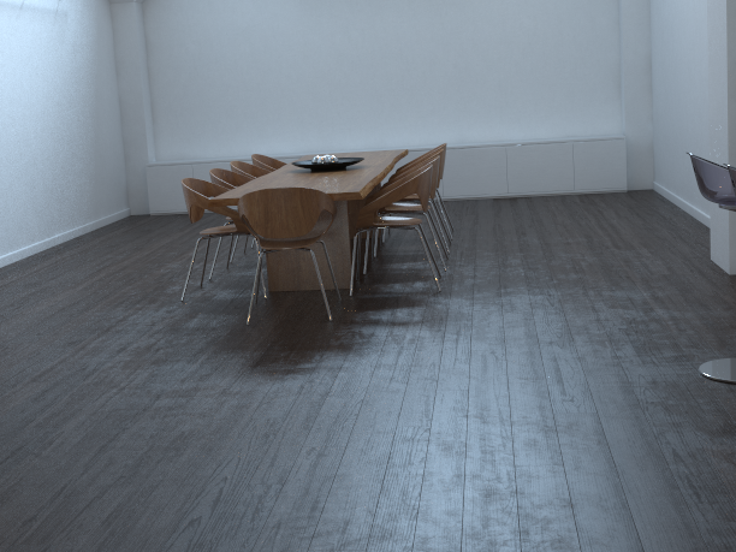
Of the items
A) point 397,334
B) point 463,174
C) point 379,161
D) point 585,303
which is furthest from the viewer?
point 463,174

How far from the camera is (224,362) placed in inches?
223

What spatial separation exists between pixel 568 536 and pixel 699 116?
6884 millimetres

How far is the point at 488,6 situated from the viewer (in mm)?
12332

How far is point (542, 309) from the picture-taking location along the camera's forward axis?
647 centimetres

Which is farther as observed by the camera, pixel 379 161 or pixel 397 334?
pixel 379 161

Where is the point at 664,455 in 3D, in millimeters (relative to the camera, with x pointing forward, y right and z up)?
(3988, 1084, -655)

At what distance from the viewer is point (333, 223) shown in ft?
24.3

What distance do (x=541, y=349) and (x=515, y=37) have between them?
7531 mm

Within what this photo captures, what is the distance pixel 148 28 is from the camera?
1279 centimetres

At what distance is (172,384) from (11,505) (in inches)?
60.5

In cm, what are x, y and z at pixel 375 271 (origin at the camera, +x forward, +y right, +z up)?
(810, 6, 4)

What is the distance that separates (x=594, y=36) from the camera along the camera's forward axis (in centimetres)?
1227

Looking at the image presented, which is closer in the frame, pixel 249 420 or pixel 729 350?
pixel 249 420

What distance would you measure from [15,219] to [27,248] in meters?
0.34

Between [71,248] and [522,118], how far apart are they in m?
5.43

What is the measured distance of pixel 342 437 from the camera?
4.37 meters

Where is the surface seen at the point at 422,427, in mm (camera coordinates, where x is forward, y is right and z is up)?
(4439, 224, -624)

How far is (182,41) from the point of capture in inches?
503

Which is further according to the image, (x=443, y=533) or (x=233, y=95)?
(x=233, y=95)

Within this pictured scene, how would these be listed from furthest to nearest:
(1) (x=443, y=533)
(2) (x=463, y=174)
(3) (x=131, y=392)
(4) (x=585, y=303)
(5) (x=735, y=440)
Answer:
(2) (x=463, y=174) > (4) (x=585, y=303) > (3) (x=131, y=392) > (5) (x=735, y=440) > (1) (x=443, y=533)

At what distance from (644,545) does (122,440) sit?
2.23 meters

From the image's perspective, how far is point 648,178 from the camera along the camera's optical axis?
12.2 metres
